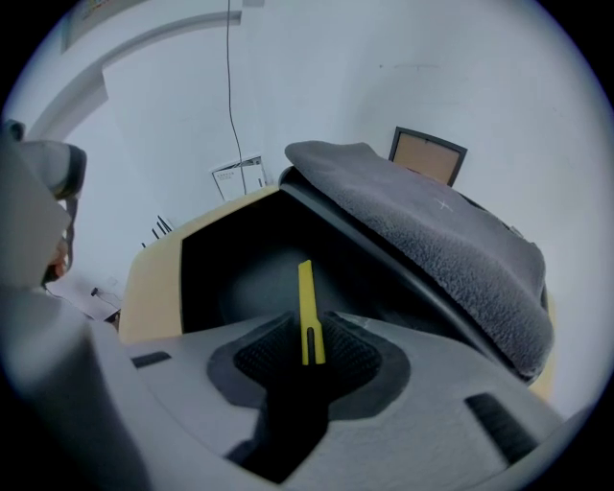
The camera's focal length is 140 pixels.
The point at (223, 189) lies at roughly 73 cm from the camera.
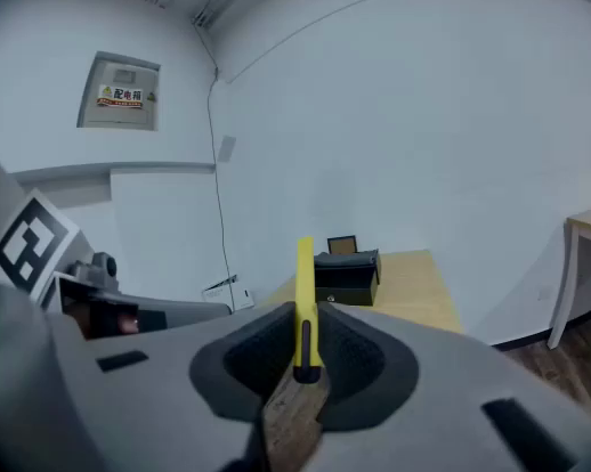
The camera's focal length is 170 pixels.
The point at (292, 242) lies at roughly 102 cm from the camera.
